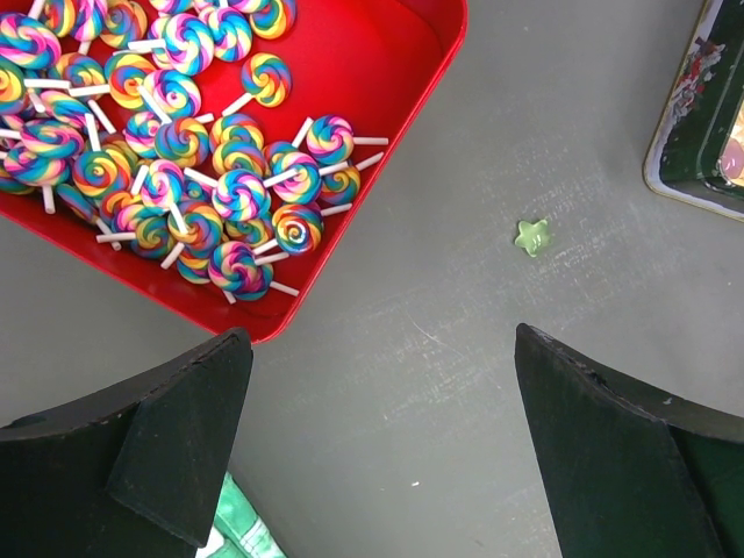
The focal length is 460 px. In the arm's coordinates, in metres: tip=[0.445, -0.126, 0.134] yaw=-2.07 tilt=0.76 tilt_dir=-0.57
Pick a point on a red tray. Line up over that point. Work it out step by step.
Red tray: pixel (365, 61)
Where the gripper would land: (370, 291)
Gap right in the image ≈ -0.002 m
Gap up in the image ≈ 0.124 m
Image right, in the arm's axes = (cos(yaw), sin(yaw)) = (cos(-2.07), sin(-2.07)) = (-0.479, -0.878)
Image up, in the arm's axes = (-sin(yaw), cos(yaw)) = (0.878, -0.479)
Move = gap right × image right + gap up × image up = -0.002 × (-0.479, -0.878) + 0.124 × (0.878, -0.479) = (0.110, -0.058) m
Target = tip + move = (0.445, -0.126) + (0.110, -0.058) = (0.555, -0.184) m
Length of the move = √(0.110² + (-0.058)²) = 0.124 m
Lined up to begin with (within 0.02 m)? 0.124 ≥ 0.02, so no
